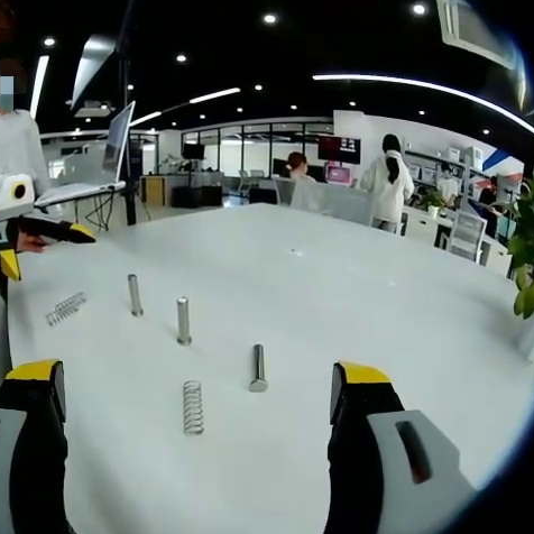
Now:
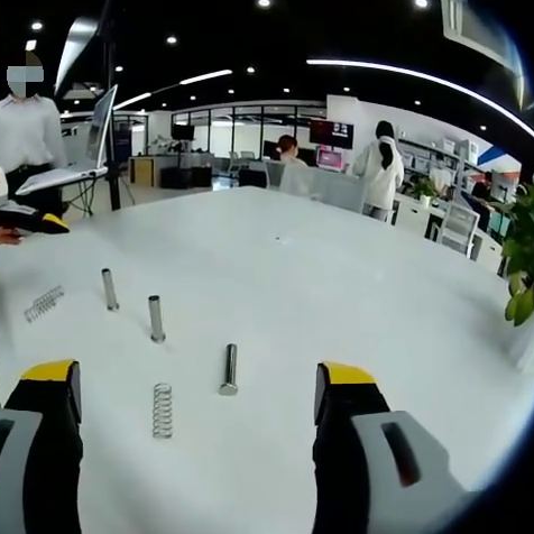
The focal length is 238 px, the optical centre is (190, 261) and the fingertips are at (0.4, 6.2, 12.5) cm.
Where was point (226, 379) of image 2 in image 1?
[255, 376]
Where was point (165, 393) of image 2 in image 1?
[195, 390]
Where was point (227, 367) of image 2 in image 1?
[255, 365]
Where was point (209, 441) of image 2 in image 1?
[240, 435]
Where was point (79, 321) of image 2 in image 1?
[102, 325]
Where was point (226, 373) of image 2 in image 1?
[255, 370]
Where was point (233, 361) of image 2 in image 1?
[261, 359]
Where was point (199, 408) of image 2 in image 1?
[229, 405]
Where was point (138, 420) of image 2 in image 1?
[167, 417]
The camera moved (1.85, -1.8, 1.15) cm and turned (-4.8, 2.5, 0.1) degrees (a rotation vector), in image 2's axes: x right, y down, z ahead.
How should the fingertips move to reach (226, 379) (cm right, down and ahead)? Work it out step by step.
Same point in image 1: (255, 376)
Lens distortion: significant, but it mostly cancels in the depth
Corrected for the turn = (255, 376) rotated by (4.8, -2.5, -0.1) degrees = (242, 351)
Shift in y = 351 - 379 = -28 px
Pixels from centre = 351 - 261 = 90 px
Depth = (focal length * move down - pixels from centre * move ahead) / shift = (238 * (-1.8) - 90 * 1.15) / (-28) = (-428.4 - 103.5) / (-28) = -531.9 / (-28) = 19.0 cm
Right of the camera ≈ 3.2 cm
Down from the camera ≈ 10.4 cm
From the fingertips = (right, down, depth) - fingertips = (3.2, 10.4, 19.0) - (0.4, 6.2, 12.5) = (2.8, 4.2, 6.5) cm
Would closing now pinch that exact spot? no
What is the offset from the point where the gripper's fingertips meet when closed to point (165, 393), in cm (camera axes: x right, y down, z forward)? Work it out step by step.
Same point in image 1: (195, 390)
Lens distortion: significant, but it mostly cancels in the depth
Corrected for the turn = (195, 390) rotated by (4.8, -2.5, -0.1) degrees = (185, 365)
Shift in y = 365 - 393 = -28 px
Pixels from centre = 365 - 261 = 104 px
Depth = (focal length * move down - pixels from centre * move ahead) / shift = (238 * (-1.8) - 104 * 1.15) / (-28) = (-428.4 - 119.6) / (-28) = -548 / (-28) = 19.6 cm
Right of the camera ≈ -2.3 cm
Down from the camera ≈ 12.2 cm
From the fingertips = (right, down, depth) - fingertips = (-2.3, 12.2, 19.6) - (0.4, 6.2, 12.5) = (-2.7, 6.0, 7.1) cm
Would closing now pinch that exact spot? no
